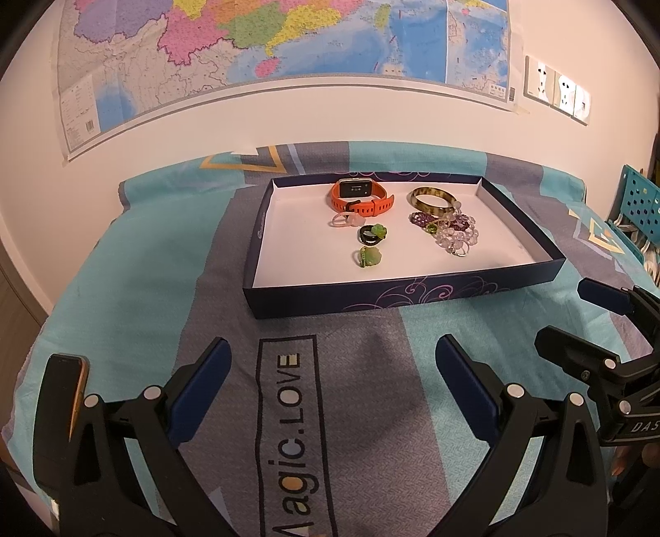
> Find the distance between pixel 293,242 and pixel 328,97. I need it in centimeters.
About 24.4 cm
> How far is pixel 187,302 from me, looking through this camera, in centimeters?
About 18.9 cm
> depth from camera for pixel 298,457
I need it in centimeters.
About 10.8 cm
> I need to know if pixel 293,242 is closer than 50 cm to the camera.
Yes
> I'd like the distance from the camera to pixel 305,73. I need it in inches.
About 11.5 in
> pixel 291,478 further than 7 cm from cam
Yes
